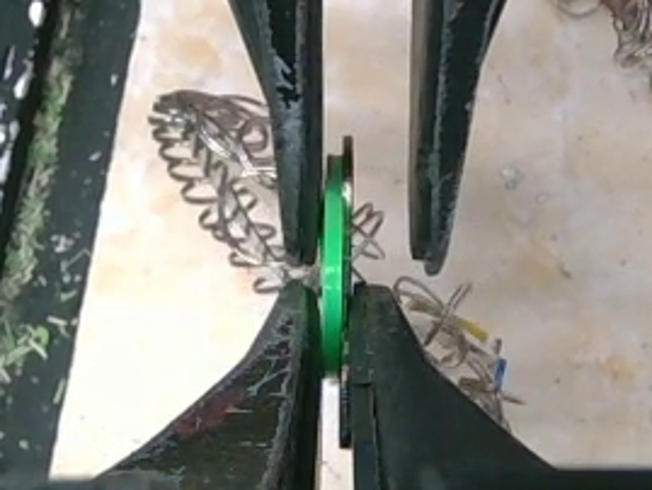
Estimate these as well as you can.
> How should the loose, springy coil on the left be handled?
Lift it gently and keep it clear of the jaws so it doesn't snag or stretch.
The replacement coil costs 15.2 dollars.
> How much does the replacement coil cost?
15.2 dollars
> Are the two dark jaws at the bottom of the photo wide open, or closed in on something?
The bottom jaws are closed in on a thin green object.
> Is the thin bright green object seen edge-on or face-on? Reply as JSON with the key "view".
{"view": "edge-on"}
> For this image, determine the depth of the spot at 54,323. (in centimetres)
39.0
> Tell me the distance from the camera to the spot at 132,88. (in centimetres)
40.4
